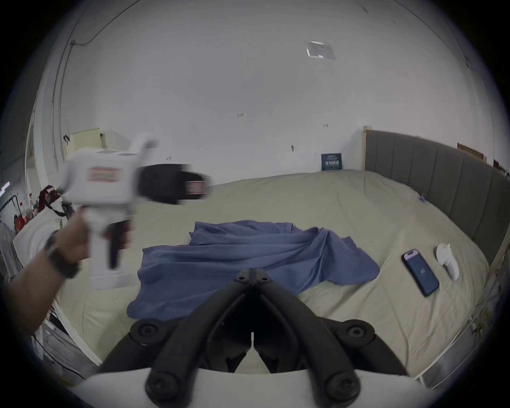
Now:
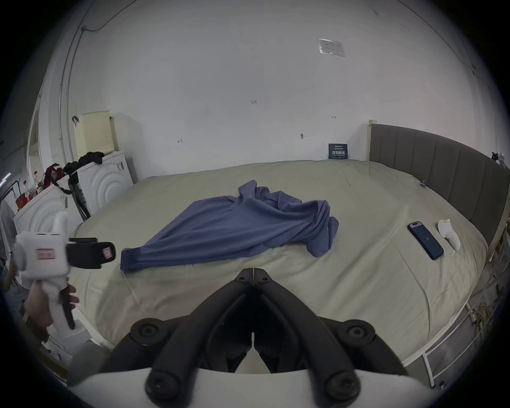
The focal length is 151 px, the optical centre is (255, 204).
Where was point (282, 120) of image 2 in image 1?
[271, 133]
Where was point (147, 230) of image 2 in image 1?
[134, 262]
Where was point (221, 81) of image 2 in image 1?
[206, 95]
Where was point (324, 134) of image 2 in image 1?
[316, 144]
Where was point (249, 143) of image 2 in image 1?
[238, 159]
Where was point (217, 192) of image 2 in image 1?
[202, 220]
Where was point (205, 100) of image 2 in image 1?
[191, 116]
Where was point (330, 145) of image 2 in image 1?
[323, 155]
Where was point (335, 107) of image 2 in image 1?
[327, 115]
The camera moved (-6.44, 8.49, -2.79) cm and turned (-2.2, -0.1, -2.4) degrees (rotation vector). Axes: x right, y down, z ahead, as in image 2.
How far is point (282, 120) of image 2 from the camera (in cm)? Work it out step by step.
Match in image 1: (271, 133)
Lens distortion: too large to triangulate
Depth ≈ 100.1 cm
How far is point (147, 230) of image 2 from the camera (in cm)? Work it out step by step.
Match in image 1: (134, 262)
Lens distortion: too large to triangulate
Depth ≈ 43.6 cm
